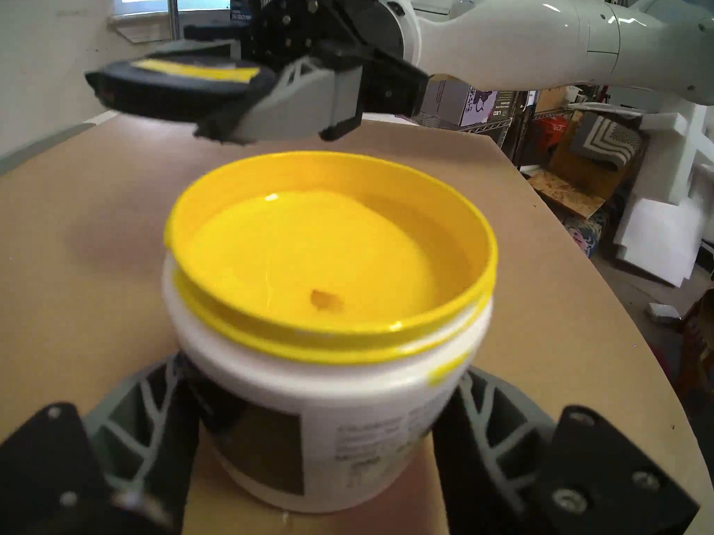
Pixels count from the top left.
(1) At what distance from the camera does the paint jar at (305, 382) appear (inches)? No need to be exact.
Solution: Approx. 2 inches.
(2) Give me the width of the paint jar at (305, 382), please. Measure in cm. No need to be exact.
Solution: Approx. 7 centimeters.
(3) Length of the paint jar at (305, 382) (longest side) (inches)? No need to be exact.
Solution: Approx. 4 inches.
